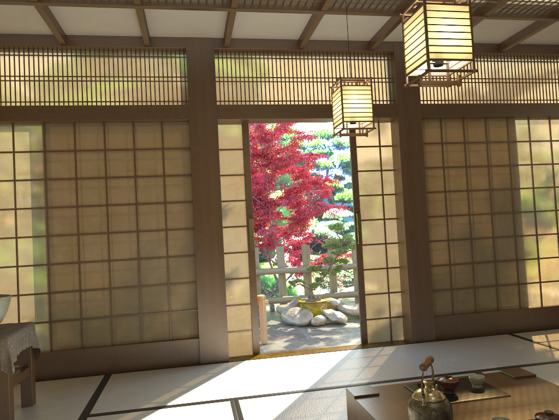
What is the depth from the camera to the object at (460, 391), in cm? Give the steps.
Opposite edges: (404, 386), (509, 396)
Actual size across the view ≈ 52.2 cm
Size in pixels = √((509 − 404)² + (396 − 386)²) = 105 px
Focal length ≈ 480 px
Distance from the camera = focal length × actual size / size in pixels = 480 × 52.2 / 105 = 238.6 cm
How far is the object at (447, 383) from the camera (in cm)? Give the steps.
Opposite edges: (437, 381), (458, 381)
Actual size across the view ≈ 10.4 cm
Size in pixels = 458 − 437 = 21 px
Distance from the camera = focal length × actual size / size in pixels = 480 × 10.4 / 21 = 237.7 cm
